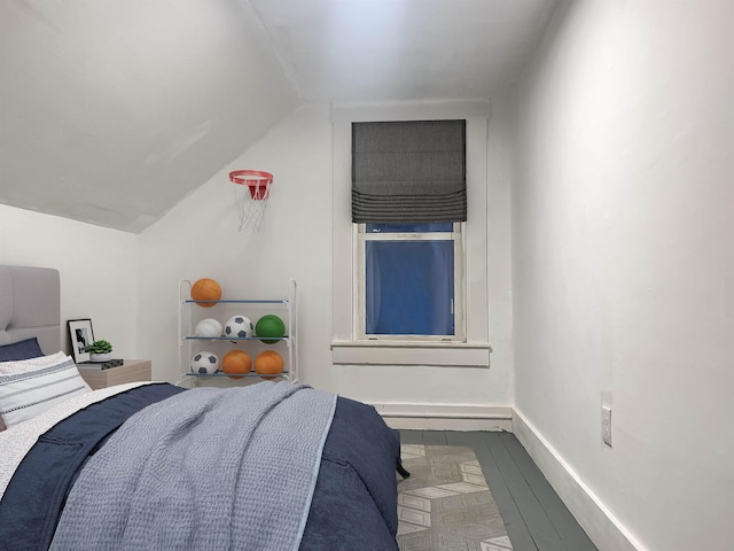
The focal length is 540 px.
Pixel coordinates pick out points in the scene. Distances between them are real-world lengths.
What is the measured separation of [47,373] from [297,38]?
87.0 inches

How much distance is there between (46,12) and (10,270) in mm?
1328

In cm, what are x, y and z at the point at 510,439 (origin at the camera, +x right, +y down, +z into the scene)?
(101, 114, 377)

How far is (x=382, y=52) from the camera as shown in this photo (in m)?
3.32

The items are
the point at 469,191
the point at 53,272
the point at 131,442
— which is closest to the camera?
the point at 131,442

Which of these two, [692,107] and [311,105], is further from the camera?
[311,105]

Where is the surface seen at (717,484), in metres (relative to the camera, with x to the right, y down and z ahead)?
(0.89, 0.53, 1.36)

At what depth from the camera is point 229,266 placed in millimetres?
4195

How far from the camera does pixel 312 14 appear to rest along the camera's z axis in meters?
2.87

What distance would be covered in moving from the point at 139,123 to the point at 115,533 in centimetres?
227

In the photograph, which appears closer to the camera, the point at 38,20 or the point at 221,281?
the point at 38,20

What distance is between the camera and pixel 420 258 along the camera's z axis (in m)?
4.24

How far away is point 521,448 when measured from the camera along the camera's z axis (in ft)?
11.6

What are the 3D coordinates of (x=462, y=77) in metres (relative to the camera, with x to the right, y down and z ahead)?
(0.66, -1.37, 3.72)

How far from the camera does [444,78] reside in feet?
12.2

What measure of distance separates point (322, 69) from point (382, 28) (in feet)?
2.28

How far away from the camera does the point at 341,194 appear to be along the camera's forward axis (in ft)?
13.7

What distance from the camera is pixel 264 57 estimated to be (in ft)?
10.8

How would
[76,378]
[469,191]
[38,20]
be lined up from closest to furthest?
[38,20] → [76,378] → [469,191]

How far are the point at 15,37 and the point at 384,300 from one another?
288 cm

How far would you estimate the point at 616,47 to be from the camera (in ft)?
6.58

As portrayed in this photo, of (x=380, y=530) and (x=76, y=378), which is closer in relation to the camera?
(x=380, y=530)

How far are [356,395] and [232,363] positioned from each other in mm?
964
